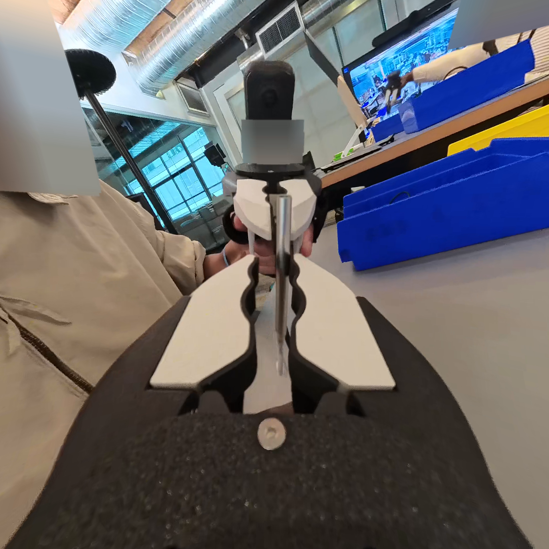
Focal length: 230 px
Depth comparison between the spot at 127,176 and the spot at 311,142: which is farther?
The spot at 311,142
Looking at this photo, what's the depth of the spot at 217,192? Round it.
Approx. 5.0 m
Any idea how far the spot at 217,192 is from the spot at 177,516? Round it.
Approx. 5.4 m
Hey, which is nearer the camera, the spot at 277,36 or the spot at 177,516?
The spot at 177,516
